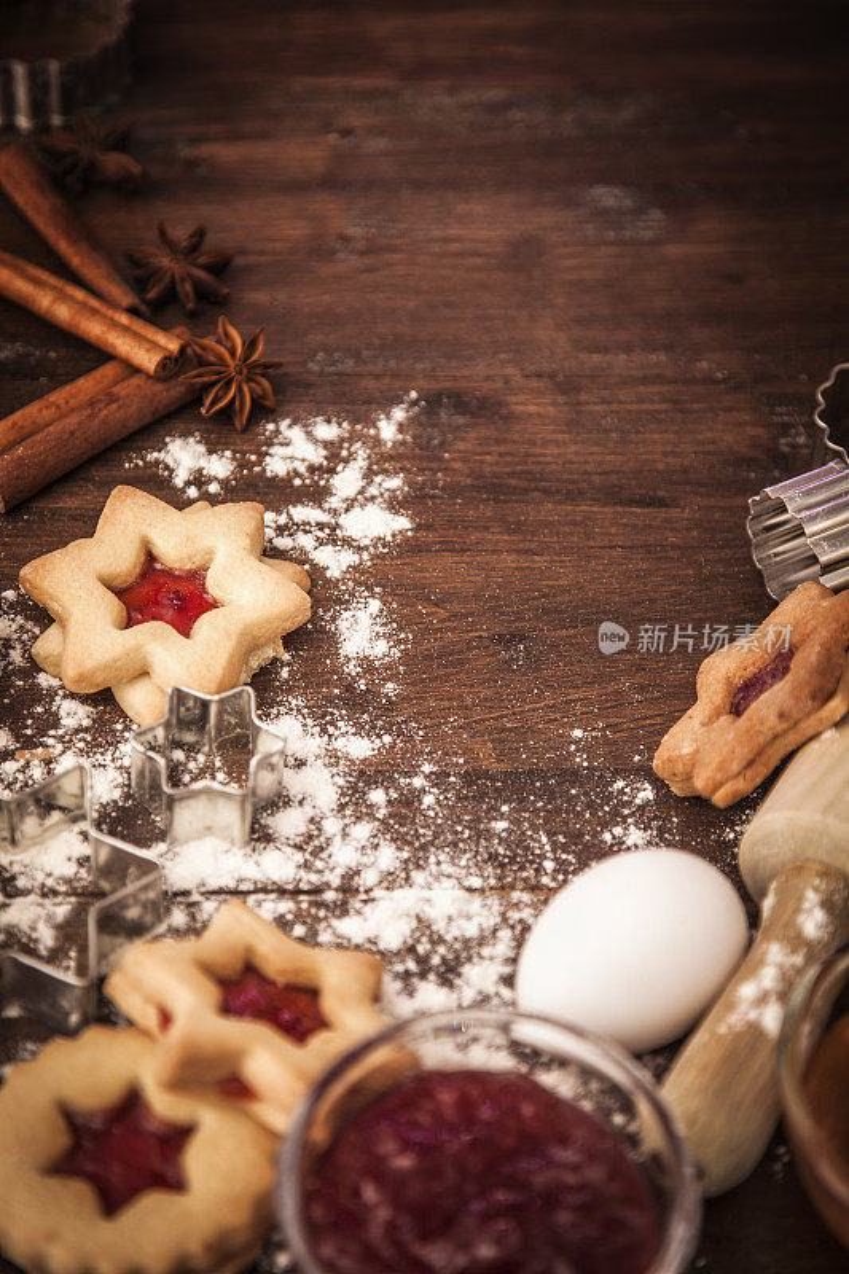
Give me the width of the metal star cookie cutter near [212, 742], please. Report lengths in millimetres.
36
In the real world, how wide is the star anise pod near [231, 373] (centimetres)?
2.7
